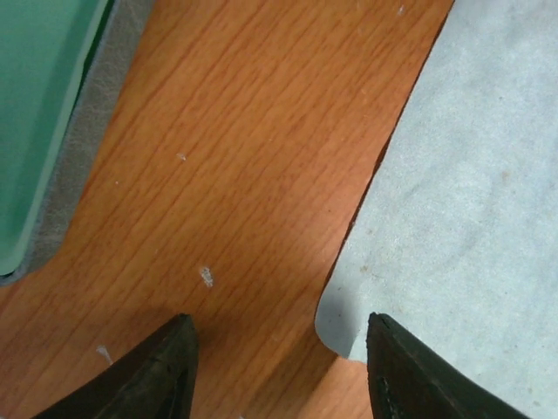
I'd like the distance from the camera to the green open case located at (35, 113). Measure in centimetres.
Depth: 8.5cm.
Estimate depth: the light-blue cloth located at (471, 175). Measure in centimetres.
Around 10.6cm.
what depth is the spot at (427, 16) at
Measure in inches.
Close to 4.0in.
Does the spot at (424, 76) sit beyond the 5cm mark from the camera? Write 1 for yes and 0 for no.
1
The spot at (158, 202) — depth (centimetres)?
Estimated at 9.4cm.
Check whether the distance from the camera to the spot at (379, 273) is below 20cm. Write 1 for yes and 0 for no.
1
